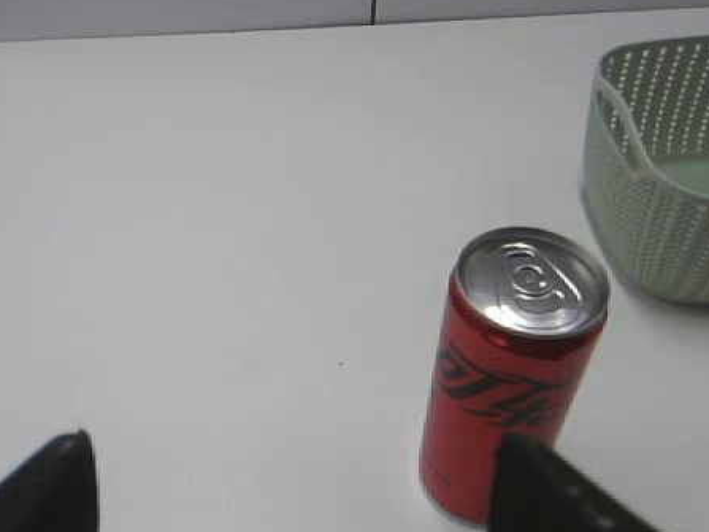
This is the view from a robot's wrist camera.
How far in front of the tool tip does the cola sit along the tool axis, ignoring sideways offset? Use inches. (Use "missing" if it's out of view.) 5.8 inches along the approach axis.
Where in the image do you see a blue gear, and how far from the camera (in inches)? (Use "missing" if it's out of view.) missing
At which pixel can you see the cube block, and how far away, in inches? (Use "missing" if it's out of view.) missing
